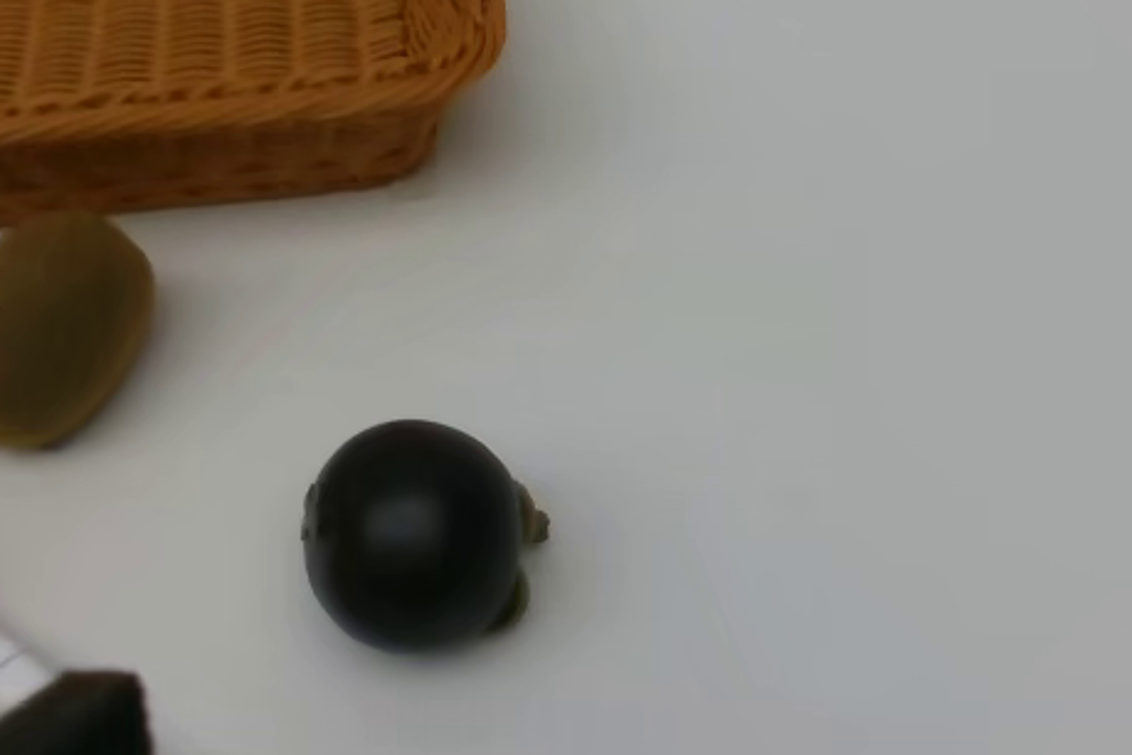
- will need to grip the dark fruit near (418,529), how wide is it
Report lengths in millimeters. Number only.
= 70
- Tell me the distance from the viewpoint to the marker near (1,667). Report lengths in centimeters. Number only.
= 40.6
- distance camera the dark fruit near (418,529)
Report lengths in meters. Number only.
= 0.386
